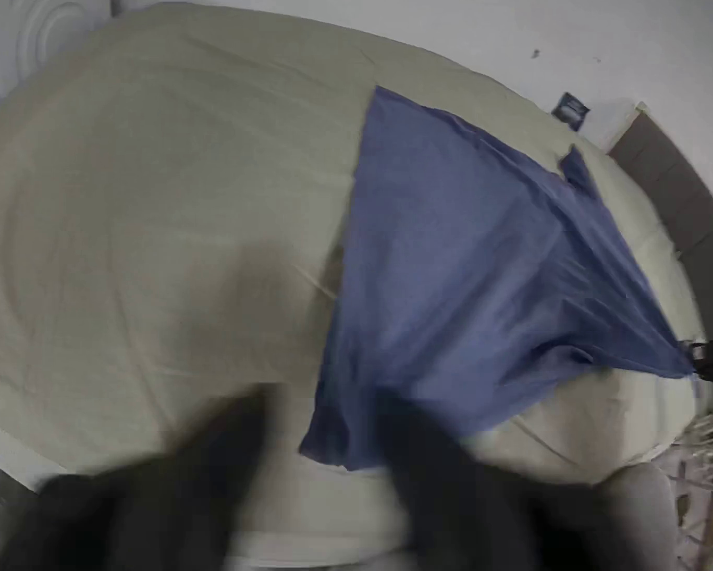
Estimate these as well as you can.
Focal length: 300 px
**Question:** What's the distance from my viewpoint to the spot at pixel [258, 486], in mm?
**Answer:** 160 millimeters

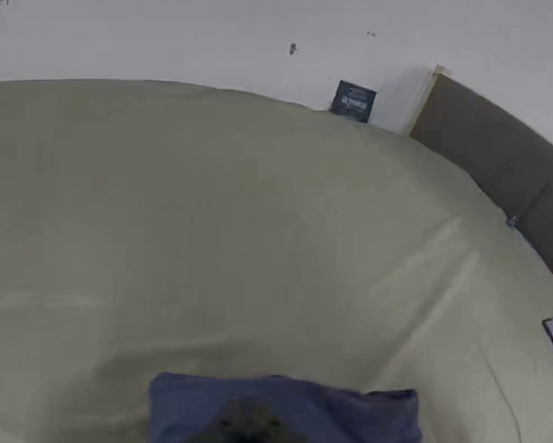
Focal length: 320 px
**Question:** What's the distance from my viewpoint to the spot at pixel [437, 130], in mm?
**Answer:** 1131 millimeters

